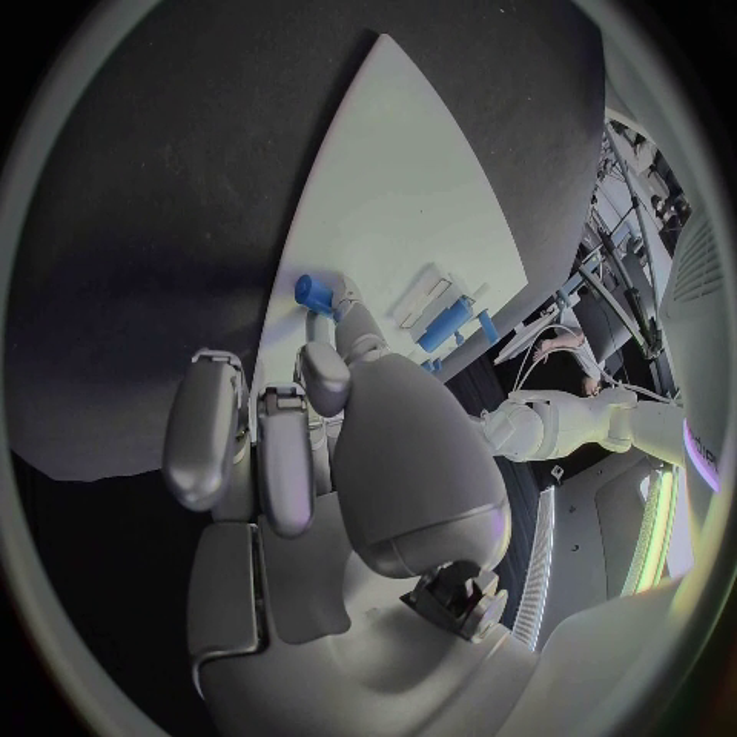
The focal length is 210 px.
Question: Next: depth of the spot at x=271, y=375 minus depth of the spot at x=412, y=195.
Answer: 80 millimetres farther.

Question: Which has the larger depth value, the spot at x=272, y=223 or the spot at x=244, y=295?
Answer: The spot at x=244, y=295, by depth.

Question: Please tell me the depth of the spot at x=269, y=267 as seen from the camera.
Answer: Maybe 97 millimetres.

Question: Is the distance from the camera to the spot at x=208, y=310 greater than the distance to the spot at x=303, y=168? (yes/no)
Answer: yes

Question: If you stretched a string from the spot at x=272, y=223 straight to the spot at x=269, y=267, how long would it be?
Answer: About 22 millimetres, straight-line.

